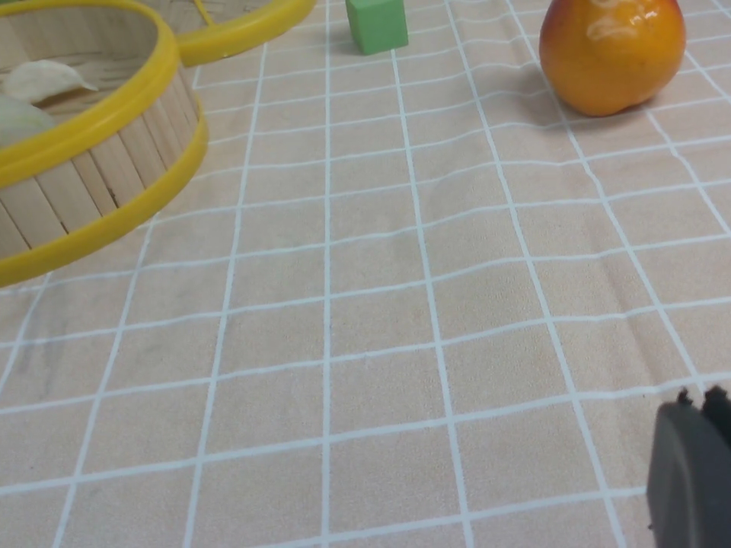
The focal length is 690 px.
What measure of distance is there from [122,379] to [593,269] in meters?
0.212

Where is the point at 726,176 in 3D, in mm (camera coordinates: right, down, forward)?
(182, -50, 338)

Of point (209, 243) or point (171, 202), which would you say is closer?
point (209, 243)

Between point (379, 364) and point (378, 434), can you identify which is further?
point (379, 364)

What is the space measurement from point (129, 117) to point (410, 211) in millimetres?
152

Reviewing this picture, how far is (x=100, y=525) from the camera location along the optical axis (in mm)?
258

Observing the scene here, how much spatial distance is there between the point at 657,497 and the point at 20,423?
27.7 centimetres

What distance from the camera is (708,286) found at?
0.286 m

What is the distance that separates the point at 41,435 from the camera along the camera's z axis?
0.294 metres

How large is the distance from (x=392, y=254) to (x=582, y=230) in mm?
93

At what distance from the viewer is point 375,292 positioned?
1.050 ft

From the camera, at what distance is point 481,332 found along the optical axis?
0.290 m

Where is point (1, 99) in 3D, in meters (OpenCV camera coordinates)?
(-0.206, -0.099, 0.416)

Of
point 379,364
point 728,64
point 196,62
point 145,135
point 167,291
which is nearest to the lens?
point 379,364

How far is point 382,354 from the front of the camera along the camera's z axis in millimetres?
291

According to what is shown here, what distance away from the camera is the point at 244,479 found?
0.851ft

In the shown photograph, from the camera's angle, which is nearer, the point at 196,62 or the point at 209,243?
the point at 209,243

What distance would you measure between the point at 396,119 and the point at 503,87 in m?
0.074

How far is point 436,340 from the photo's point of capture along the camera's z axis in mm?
291

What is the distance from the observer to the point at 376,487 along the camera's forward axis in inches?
9.67

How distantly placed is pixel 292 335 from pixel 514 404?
10.4 cm

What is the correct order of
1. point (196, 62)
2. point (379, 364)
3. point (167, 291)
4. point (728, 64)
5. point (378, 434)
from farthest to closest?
point (196, 62), point (728, 64), point (167, 291), point (379, 364), point (378, 434)

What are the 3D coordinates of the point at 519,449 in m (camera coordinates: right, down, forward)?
(0.056, 0.063, 0.245)
